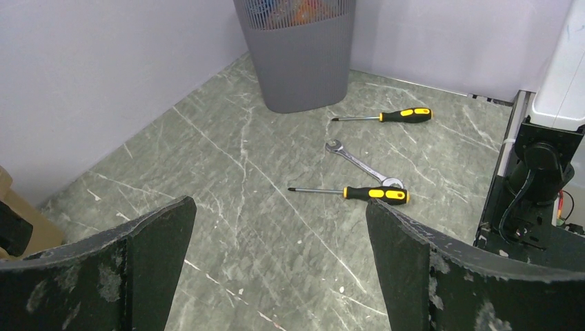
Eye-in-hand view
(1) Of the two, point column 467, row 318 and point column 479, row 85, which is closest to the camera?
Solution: Point column 467, row 318.
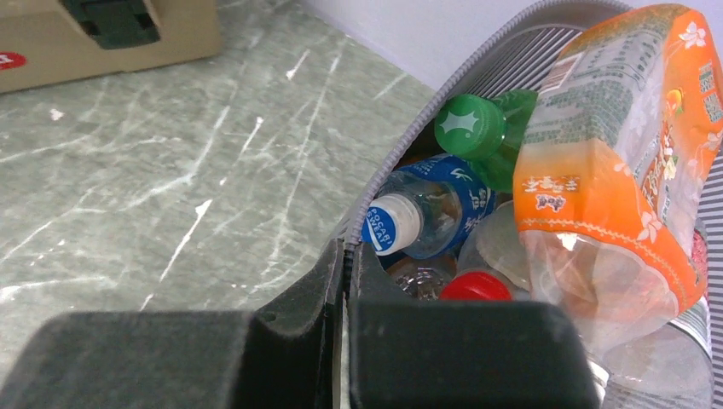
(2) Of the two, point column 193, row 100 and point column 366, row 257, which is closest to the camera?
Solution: Point column 366, row 257.
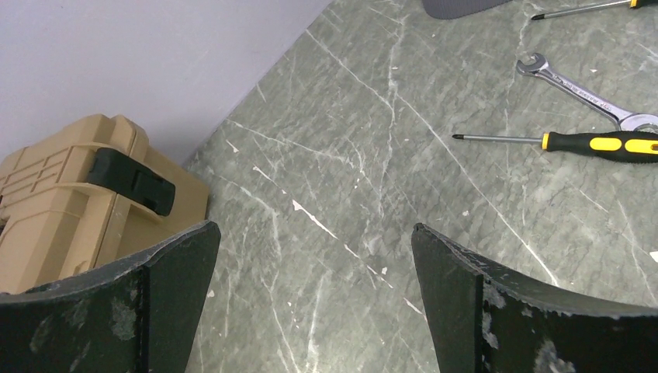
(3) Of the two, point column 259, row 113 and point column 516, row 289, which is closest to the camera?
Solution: Point column 516, row 289.
